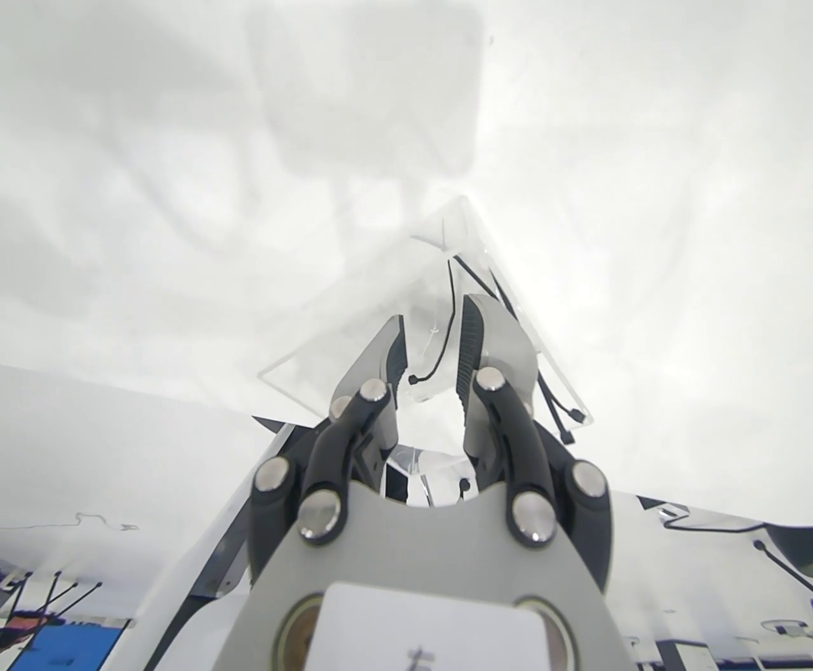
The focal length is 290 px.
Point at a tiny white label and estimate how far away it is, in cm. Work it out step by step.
Position in the image: (365, 628)
Opposite edges: (316, 626), (544, 626)
Apparent size = 544 - 316 = 228 px
Actual size: about 3.7 cm
Depth = focal length * actual size / apparent size = 290 * 3.7 / 228 = 4.7 cm
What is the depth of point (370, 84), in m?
0.087
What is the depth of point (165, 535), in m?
2.416
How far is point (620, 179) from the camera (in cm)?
10.0
